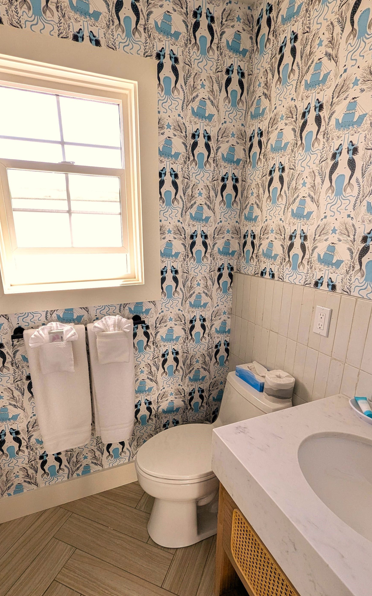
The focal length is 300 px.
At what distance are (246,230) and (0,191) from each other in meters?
1.19

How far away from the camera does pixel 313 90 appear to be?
114cm

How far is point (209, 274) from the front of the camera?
1.65 metres

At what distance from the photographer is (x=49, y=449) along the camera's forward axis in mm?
1423

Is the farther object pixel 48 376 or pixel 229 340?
pixel 229 340

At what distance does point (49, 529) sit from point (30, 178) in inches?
66.3

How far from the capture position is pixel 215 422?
165 cm

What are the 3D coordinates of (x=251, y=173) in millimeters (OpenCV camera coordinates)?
(342, -654, 1545)

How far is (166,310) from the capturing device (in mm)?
1600

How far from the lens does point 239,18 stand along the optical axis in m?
1.39

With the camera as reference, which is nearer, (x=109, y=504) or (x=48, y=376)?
(x=48, y=376)

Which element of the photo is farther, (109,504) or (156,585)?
(109,504)

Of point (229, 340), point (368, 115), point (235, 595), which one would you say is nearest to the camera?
point (368, 115)

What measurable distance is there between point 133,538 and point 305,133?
198 cm

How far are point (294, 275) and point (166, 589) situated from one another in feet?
4.63

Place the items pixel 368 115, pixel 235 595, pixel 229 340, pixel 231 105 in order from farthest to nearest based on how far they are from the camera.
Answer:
pixel 229 340 → pixel 231 105 → pixel 235 595 → pixel 368 115

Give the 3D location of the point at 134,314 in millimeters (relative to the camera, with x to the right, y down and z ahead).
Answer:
(-266, 81, 1533)

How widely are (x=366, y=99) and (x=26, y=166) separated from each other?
51.9 inches

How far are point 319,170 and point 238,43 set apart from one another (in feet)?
2.73

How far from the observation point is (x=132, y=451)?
5.71 ft

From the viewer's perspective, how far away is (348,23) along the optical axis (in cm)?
99

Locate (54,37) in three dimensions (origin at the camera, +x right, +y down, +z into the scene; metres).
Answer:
(-0.52, -1.03, 1.13)

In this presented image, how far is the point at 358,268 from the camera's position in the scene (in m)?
1.06
